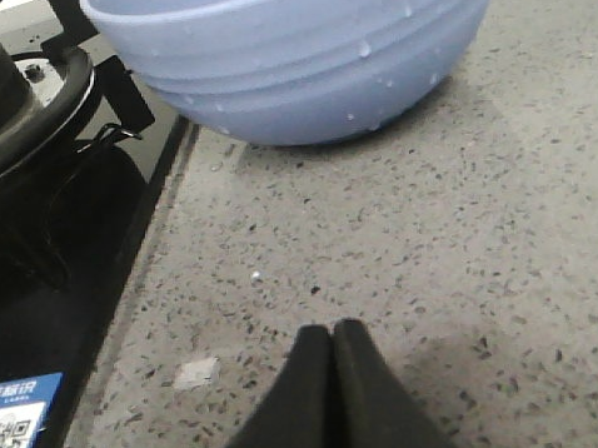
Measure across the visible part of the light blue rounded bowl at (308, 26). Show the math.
True size ≈ 11.6 cm
Edges: (98, 29), (477, 29)
Size in pixels = 477 − 98 = 379 px
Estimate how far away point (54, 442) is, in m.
0.159
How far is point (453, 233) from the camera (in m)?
0.177
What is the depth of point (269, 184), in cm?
22.3
